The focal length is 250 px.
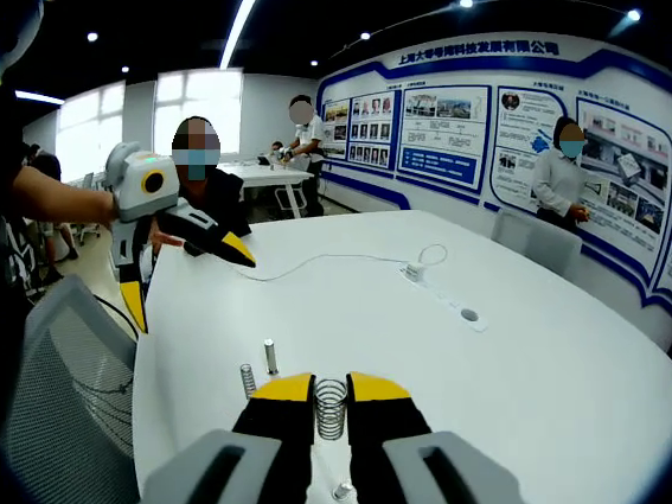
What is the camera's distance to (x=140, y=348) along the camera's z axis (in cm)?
29.1

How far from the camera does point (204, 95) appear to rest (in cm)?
341.2

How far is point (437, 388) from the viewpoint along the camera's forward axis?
289 mm

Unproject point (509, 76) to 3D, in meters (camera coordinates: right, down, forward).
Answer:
(1.480, -1.507, 1.344)

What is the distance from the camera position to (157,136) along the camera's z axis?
3288mm

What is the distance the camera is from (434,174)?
7.963 feet

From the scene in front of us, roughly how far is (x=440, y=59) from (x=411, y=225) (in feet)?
7.487

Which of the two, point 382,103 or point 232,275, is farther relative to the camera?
point 382,103

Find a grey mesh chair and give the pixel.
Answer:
(66,402)

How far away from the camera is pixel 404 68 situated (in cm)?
234.3

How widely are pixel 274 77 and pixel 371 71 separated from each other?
2102 millimetres

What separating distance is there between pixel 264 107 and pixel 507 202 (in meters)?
4.261

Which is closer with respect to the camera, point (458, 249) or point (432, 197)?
point (458, 249)

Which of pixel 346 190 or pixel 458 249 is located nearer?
pixel 458 249

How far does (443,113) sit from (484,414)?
2.629m

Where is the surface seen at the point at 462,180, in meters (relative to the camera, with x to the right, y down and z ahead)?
(1.221, -0.689, 2.127)

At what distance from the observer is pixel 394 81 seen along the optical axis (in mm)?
2558

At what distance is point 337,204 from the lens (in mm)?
4346
